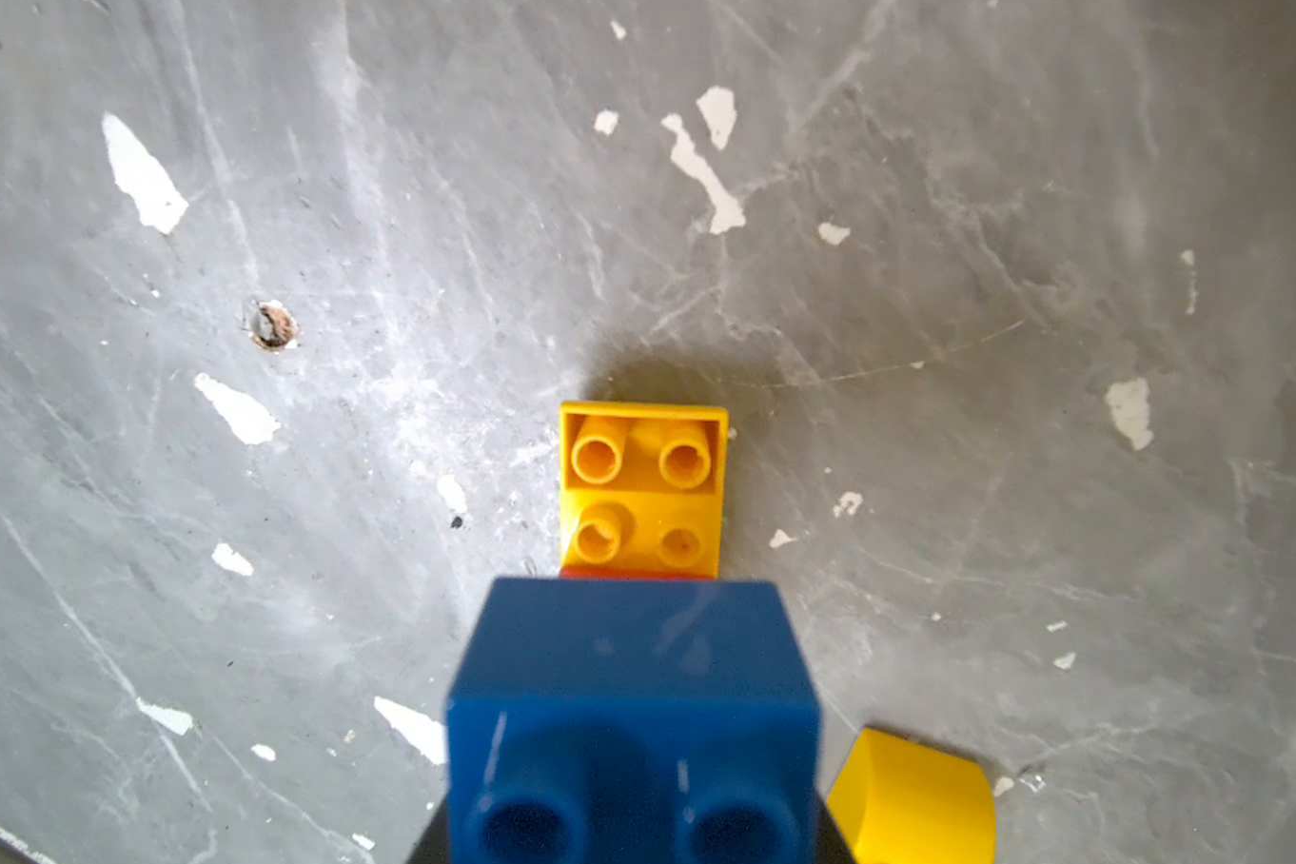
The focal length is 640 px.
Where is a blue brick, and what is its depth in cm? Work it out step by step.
Pixel: (634, 732)
Edge pixels: (447, 765), (816, 765)
Size in the image = 816 - 447 = 369 px
Actual size ≈ 3.5 cm
Depth = focal length · actual size / size in the image = 640 · 3.5 / 369 = 6.1 cm
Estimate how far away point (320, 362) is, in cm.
14.3
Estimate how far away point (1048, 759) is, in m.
0.16
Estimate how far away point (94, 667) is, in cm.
17.2
